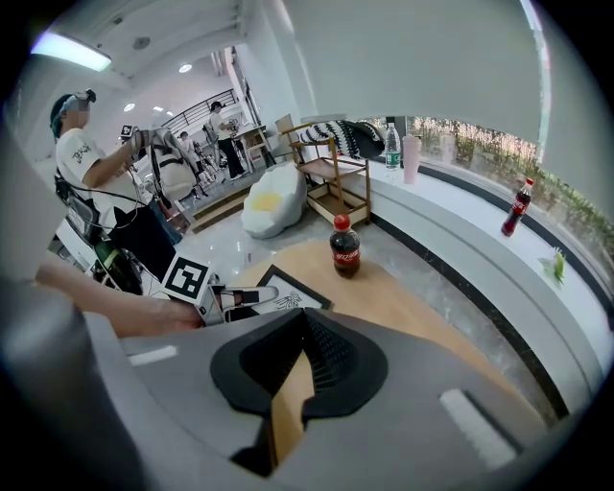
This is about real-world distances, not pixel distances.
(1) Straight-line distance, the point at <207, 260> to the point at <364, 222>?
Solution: 164.5 cm
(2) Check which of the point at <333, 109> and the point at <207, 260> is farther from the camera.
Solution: the point at <207, 260>
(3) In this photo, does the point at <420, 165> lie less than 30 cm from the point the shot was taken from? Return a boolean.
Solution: false
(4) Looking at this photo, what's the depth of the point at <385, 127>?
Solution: 77.6 cm
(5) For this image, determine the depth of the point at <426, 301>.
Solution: 61.4 cm
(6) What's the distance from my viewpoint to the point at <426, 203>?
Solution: 59.1 cm
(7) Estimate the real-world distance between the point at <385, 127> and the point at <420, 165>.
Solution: 35.7 cm
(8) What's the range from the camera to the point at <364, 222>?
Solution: 116.1 cm
